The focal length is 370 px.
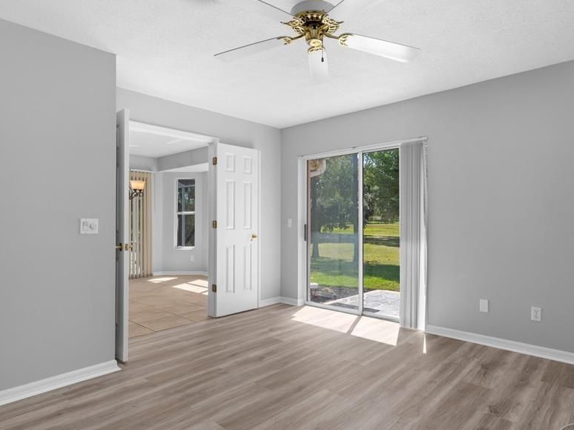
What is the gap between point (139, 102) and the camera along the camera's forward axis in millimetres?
4265

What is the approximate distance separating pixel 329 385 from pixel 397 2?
2.73 metres

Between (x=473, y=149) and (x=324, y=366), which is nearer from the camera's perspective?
(x=324, y=366)

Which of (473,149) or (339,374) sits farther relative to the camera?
(473,149)

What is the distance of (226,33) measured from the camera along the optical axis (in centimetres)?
288

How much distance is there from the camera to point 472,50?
2.96 meters

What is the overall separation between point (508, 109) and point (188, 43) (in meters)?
2.98

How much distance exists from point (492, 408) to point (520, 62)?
286 cm

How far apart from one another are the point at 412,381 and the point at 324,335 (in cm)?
132

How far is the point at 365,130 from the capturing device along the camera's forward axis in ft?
15.4

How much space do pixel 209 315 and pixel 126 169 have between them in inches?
90.7

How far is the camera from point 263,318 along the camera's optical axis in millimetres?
4797

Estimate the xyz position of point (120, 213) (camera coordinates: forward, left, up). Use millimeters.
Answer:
(3471, 1473, 6)

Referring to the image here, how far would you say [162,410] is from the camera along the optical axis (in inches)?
99.2

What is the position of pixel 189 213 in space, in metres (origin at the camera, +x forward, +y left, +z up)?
(9.21, 2.31, 0.04)

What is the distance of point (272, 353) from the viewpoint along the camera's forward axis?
351 centimetres

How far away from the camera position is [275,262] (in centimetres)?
565

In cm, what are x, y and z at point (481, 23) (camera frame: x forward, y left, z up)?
(255, -138, 136)

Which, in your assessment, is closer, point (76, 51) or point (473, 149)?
point (76, 51)

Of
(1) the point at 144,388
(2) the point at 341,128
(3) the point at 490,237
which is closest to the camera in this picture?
(1) the point at 144,388

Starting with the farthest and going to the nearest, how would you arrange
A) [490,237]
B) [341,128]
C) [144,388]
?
[341,128] > [490,237] > [144,388]

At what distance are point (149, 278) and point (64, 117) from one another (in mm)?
5998

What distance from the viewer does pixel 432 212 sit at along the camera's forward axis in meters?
4.01
